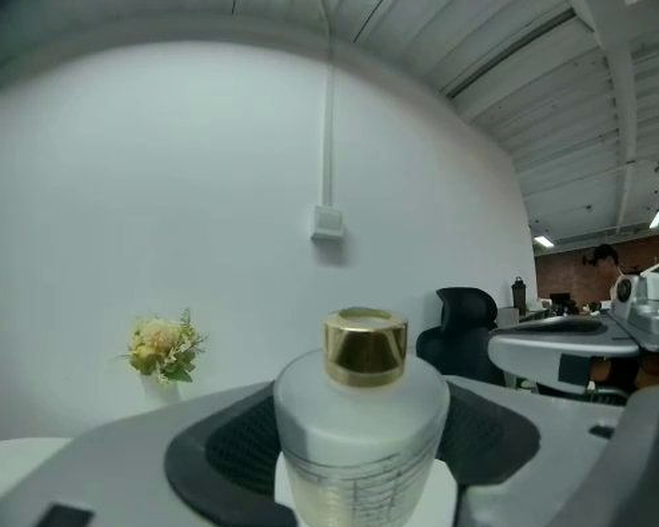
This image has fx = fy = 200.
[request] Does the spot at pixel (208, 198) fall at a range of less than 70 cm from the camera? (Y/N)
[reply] Y
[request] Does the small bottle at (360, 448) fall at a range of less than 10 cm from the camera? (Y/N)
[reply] Y
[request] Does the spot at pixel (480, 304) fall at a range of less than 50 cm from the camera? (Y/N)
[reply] N
